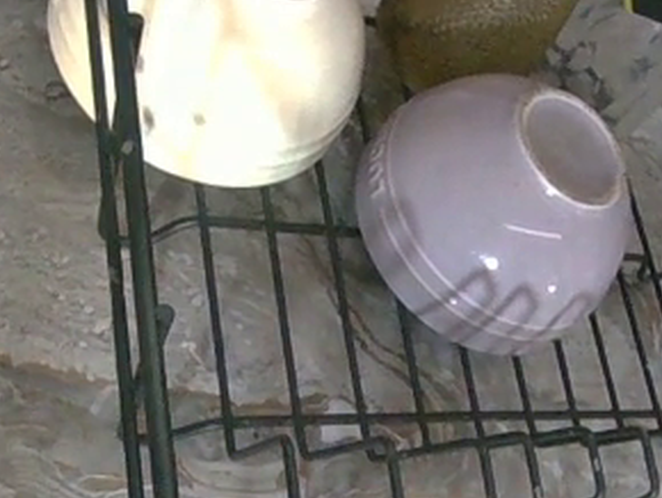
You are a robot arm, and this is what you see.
Q: Pulling the glossy glazed lilac bowl at (491, 186) to centre it in the picture: is the trailing edge its right or left side?
A: right
Q: With the gripper at the image centre, which of its sides is more likely to bump the glossy glazed lilac bowl at (491, 186), right or left?
A: right
